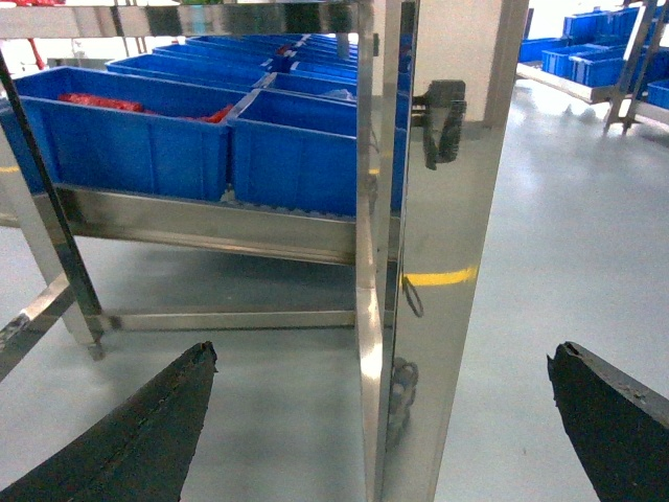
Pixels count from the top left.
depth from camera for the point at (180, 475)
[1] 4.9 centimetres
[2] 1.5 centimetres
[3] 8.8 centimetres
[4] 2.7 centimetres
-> 3
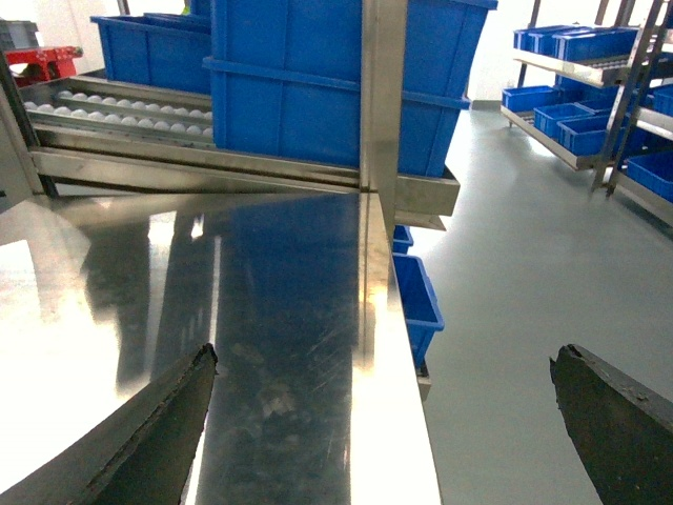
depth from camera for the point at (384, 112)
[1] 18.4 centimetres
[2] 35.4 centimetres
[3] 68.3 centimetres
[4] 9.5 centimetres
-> 3
